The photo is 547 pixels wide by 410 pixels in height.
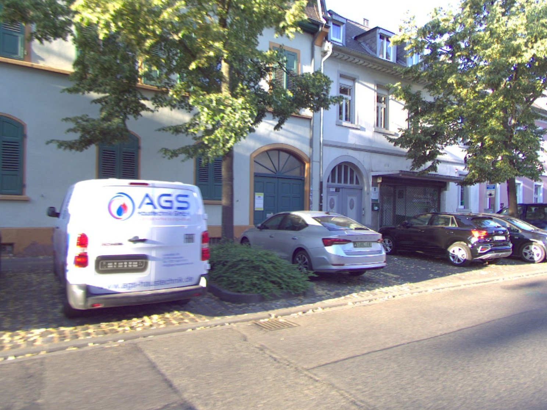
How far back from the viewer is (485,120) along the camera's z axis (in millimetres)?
13661

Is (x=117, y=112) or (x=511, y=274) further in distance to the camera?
(x=511, y=274)

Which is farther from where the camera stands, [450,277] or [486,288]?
[450,277]

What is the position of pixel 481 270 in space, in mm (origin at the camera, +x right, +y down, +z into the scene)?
(5315, 1618, 9672)

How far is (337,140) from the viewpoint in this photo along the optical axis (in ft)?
53.4

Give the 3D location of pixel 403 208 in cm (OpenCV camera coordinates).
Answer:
(658, 19, 1891)

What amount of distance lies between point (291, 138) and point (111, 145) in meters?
7.00

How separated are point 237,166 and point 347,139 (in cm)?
581

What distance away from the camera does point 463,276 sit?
8754 millimetres

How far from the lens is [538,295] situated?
6.92 meters

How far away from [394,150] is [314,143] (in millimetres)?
5211

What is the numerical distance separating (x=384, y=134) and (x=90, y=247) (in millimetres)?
13147

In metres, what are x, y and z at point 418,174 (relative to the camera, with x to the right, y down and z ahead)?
(6.69, -1.36, 17.30)

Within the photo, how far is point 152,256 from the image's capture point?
14.9 ft

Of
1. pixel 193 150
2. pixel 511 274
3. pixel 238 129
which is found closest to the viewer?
pixel 238 129

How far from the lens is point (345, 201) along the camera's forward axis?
17086 millimetres

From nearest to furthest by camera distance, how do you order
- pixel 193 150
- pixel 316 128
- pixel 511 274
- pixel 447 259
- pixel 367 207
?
pixel 193 150 < pixel 511 274 < pixel 447 259 < pixel 316 128 < pixel 367 207

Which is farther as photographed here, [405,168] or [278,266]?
[405,168]

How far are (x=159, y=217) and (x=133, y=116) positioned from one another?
7.95 meters

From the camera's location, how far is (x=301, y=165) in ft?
51.7

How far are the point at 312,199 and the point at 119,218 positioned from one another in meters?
11.7

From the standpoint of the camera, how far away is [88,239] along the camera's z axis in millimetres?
4181

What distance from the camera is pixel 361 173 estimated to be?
17308 mm
